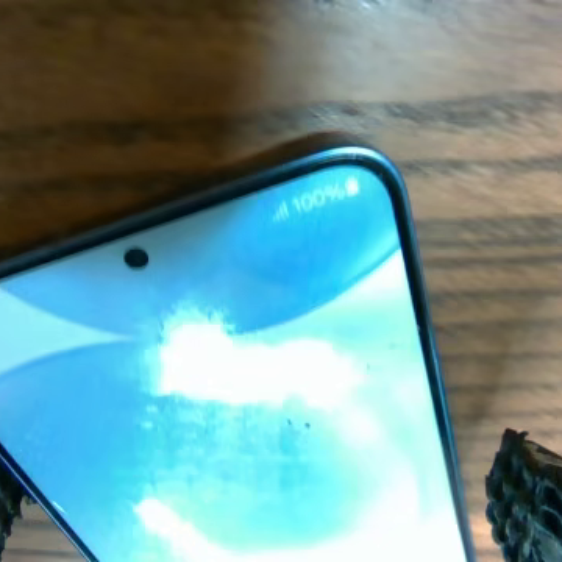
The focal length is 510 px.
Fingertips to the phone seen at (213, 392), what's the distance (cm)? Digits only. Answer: 2.0
